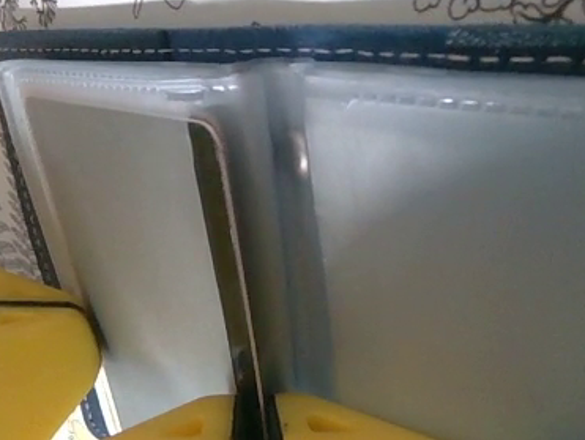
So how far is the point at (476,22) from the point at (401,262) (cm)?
3.2 centimetres.
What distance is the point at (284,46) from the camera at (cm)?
8.0 centimetres.
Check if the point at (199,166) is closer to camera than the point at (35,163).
Yes.
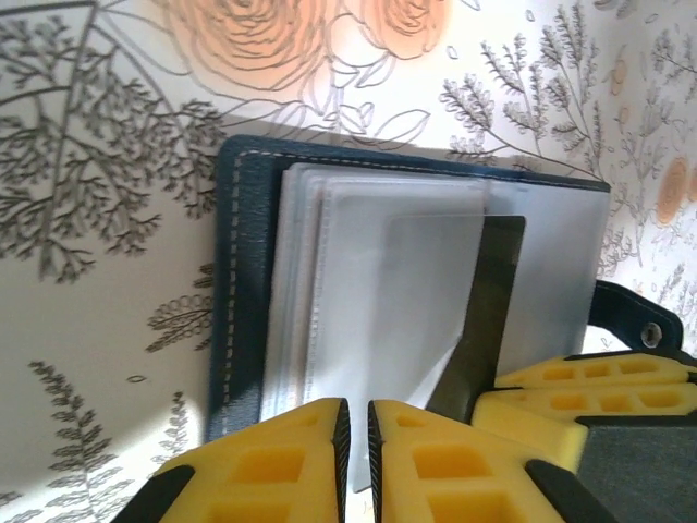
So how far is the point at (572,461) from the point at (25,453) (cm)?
12.8 centimetres.
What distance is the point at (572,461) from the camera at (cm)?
11.4 centimetres.
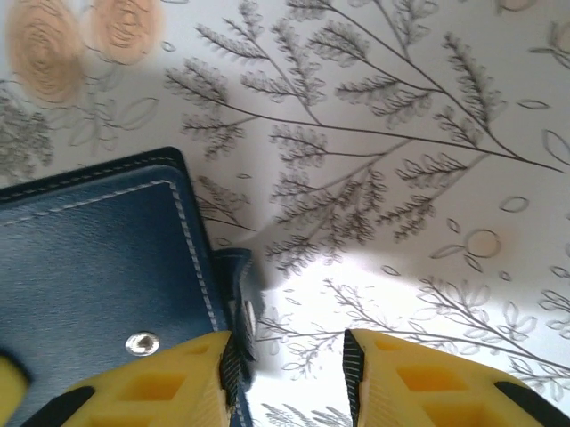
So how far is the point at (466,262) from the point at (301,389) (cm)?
8.1 centimetres.
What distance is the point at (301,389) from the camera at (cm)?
13.8 centimetres.
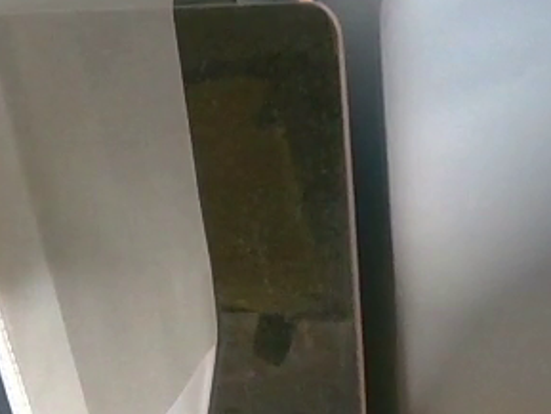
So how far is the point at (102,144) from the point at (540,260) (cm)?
5.4 centimetres.
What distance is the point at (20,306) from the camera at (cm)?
12.0 centimetres.
